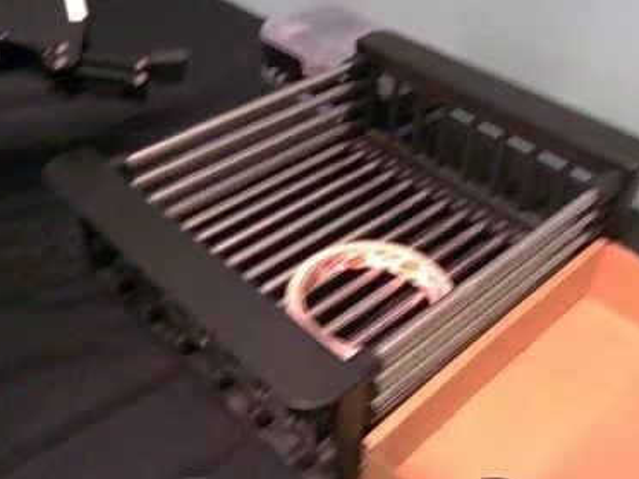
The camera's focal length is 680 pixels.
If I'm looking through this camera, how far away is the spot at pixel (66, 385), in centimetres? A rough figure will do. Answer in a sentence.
Along the camera's viewing axis, the spot at pixel (66, 385) is 35 centimetres out.
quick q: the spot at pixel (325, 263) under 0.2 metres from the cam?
No.
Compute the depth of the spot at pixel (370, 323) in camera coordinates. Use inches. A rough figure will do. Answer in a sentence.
The spot at pixel (370, 323) lies at roughly 15 inches from the camera.
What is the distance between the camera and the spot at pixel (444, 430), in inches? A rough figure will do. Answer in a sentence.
Along the camera's viewing axis, the spot at pixel (444, 430) is 13 inches out.
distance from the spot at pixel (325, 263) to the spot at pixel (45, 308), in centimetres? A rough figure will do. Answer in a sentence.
As the crow flies, the spot at pixel (325, 263) to the spot at pixel (45, 308) is 17 centimetres.
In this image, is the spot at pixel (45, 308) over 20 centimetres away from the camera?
Yes.
